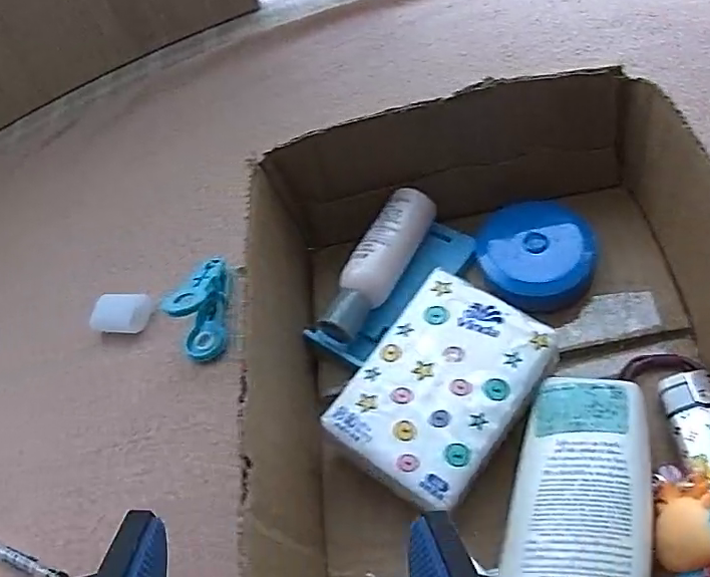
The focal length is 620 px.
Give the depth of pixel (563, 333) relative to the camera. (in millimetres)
227 millimetres or so.
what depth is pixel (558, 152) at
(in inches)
About 9.9 inches from the camera.
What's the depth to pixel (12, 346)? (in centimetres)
31.6 centimetres, roughly.
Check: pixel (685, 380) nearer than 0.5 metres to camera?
Yes
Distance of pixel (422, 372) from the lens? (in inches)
8.0 inches or so.
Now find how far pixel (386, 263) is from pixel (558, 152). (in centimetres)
Just about 9.0 centimetres.
